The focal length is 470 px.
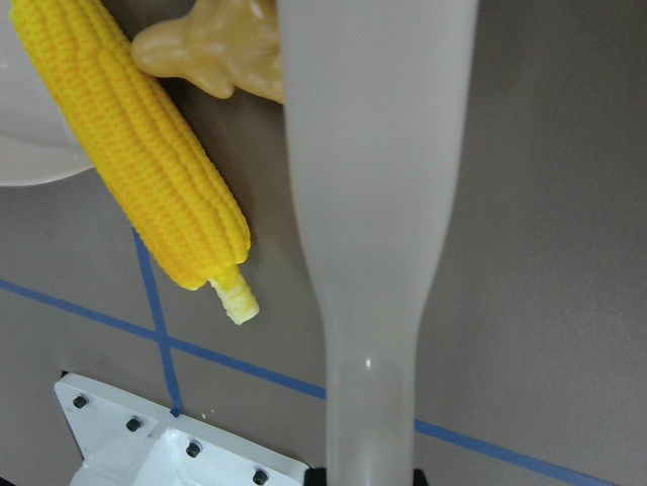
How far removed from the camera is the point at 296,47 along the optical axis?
0.134m

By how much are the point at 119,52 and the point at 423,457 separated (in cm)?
28.2

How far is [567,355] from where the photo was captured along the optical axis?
219 millimetres

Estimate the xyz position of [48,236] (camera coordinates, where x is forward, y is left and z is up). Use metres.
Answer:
(0.340, 0.202, 0.004)

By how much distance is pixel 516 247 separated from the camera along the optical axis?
0.204 metres

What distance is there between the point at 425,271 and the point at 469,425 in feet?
0.518

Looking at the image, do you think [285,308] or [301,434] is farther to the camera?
[301,434]

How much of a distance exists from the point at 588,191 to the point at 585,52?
0.052m

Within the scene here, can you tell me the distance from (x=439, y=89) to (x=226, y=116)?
12.8 cm

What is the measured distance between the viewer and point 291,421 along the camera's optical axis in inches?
12.96

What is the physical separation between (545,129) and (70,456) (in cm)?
58.2

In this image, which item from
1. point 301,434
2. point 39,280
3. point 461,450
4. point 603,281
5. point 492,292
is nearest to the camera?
point 603,281

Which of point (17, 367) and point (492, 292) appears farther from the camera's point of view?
point (17, 367)

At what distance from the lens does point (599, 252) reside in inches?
7.52

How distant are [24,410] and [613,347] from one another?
575mm

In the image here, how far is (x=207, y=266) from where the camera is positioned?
0.232 metres

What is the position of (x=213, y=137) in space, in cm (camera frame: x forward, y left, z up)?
(24.0, 5.7, 5.3)

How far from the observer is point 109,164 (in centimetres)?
21.8

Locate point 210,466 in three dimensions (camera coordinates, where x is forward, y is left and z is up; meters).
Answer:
(0.372, 0.091, -0.179)

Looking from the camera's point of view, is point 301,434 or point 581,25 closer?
point 581,25

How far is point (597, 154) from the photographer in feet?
0.570

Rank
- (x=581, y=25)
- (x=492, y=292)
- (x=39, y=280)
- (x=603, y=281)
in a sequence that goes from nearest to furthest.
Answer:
(x=581, y=25)
(x=603, y=281)
(x=492, y=292)
(x=39, y=280)

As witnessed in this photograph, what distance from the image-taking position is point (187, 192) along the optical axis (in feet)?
0.727
